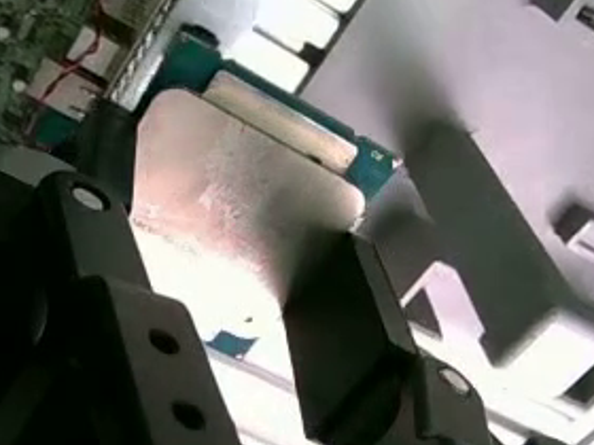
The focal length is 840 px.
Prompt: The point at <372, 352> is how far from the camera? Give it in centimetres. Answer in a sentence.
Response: The point at <372, 352> has a depth from the camera of 13.5 centimetres.

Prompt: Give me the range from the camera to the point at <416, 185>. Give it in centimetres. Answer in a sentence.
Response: The distance between the lens and the point at <416, 185> is 38.4 centimetres.

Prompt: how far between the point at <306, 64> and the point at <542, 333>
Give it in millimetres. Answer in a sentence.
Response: Measured point to point, the point at <306, 64> and the point at <542, 333> are 158 millimetres apart.

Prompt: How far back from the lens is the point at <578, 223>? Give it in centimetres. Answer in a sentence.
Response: The z-distance from the camera to the point at <578, 223> is 41.0 centimetres.

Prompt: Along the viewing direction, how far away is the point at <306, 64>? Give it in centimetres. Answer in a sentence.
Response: The point at <306, 64> lies at roughly 36.7 centimetres from the camera.

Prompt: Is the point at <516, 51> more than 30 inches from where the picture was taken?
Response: nope

